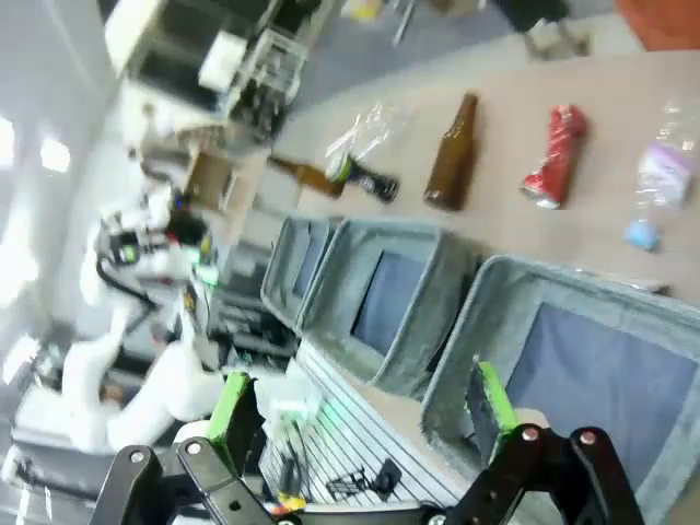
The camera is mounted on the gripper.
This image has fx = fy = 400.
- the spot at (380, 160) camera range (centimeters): 83.8
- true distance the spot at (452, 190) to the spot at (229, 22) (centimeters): 514.1
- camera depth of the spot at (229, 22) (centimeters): 428.8
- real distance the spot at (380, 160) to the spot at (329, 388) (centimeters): 57.9
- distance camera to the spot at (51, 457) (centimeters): 264.3
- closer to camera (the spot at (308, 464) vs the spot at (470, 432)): spot at (470, 432)
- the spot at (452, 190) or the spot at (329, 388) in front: spot at (452, 190)
